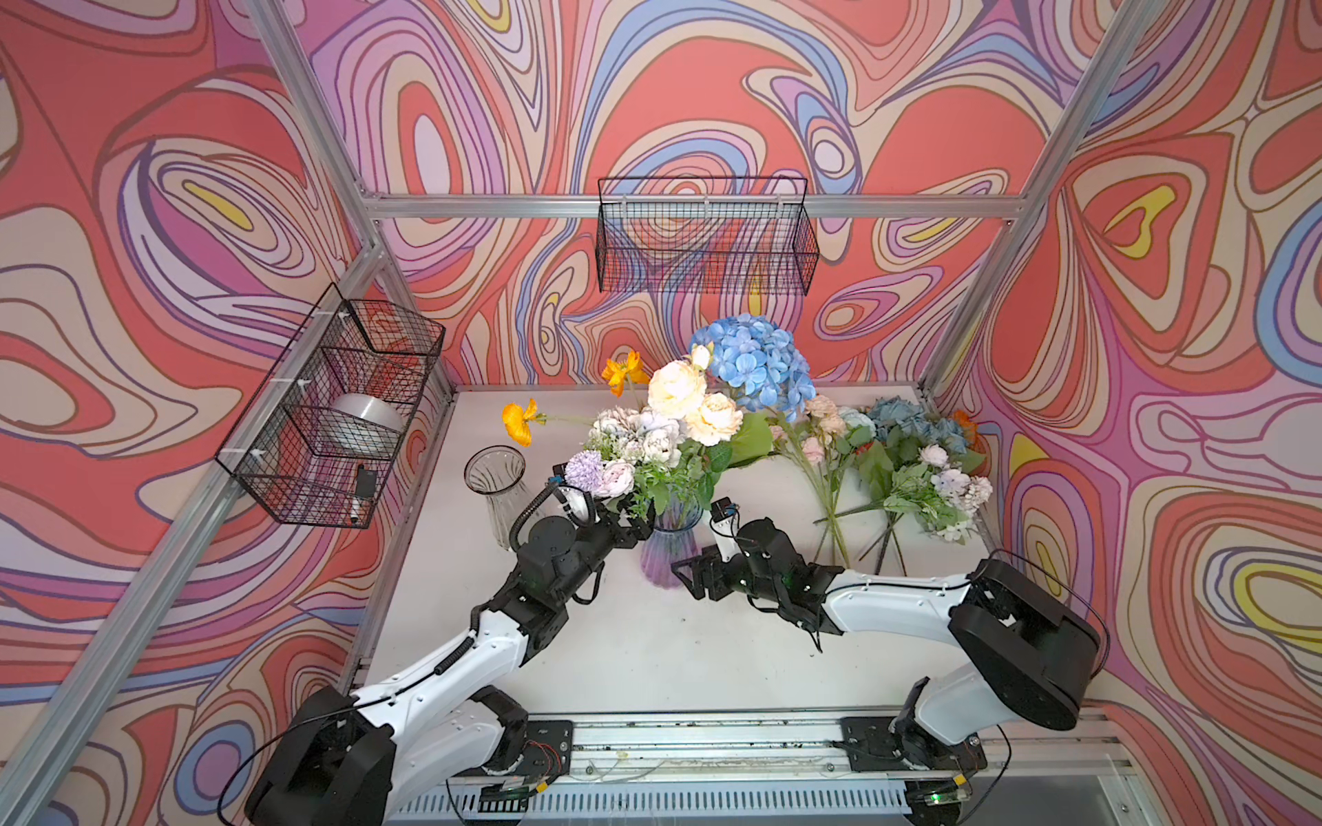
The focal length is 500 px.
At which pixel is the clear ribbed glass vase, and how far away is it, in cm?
(498, 471), 85.2 cm
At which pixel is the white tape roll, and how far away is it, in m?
(366, 407), 0.755 m
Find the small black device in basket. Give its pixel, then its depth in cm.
(368, 478), 74.6 cm
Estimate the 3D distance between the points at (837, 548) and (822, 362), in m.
0.489
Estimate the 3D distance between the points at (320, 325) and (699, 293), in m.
0.705
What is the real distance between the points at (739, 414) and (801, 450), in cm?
47.3
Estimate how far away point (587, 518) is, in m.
0.666
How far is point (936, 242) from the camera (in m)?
1.016
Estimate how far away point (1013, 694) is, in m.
0.464
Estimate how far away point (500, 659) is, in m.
0.552
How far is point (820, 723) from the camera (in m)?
0.782
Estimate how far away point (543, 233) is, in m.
0.990
